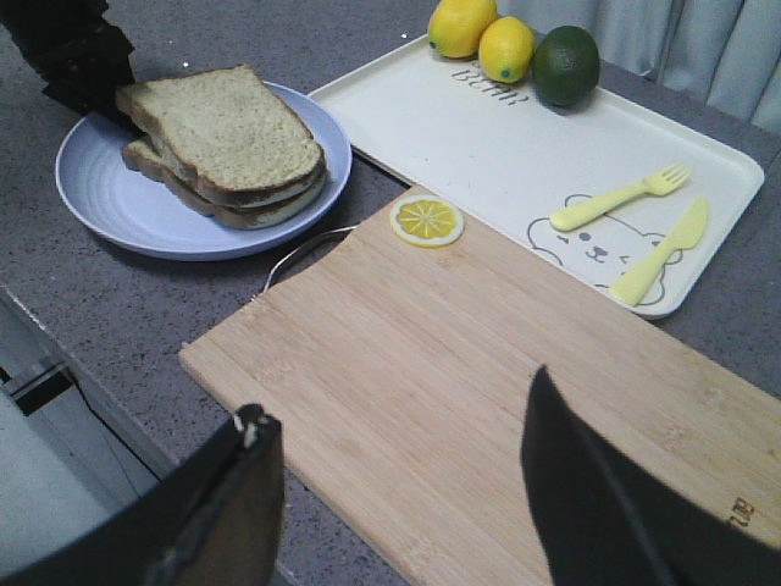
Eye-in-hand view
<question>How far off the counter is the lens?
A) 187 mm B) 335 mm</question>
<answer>B</answer>
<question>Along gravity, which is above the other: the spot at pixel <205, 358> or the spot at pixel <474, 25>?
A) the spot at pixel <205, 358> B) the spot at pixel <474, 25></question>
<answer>B</answer>
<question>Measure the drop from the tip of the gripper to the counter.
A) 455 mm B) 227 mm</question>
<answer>B</answer>
